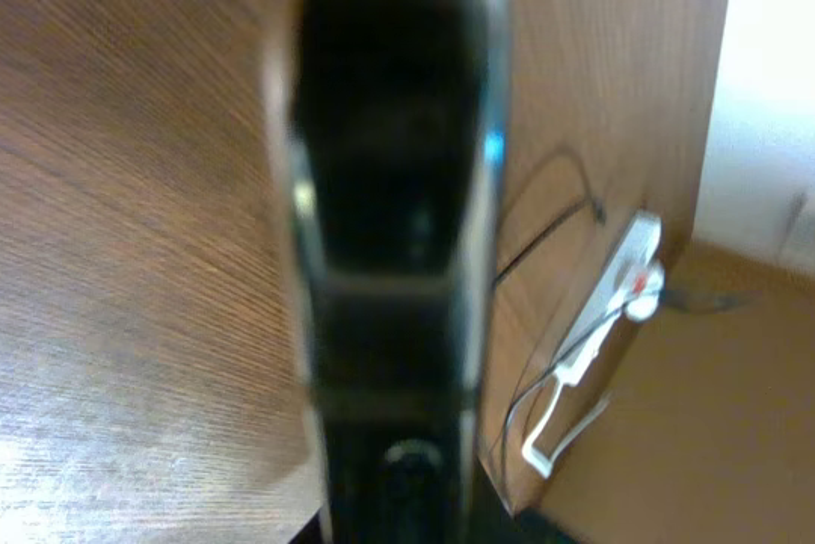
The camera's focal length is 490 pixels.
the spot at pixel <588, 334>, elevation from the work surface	18 millimetres
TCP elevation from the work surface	109 millimetres
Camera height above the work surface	147 millimetres
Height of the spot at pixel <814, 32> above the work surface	81 millimetres
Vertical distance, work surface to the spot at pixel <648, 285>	49 millimetres
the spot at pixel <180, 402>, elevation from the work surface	0 millimetres
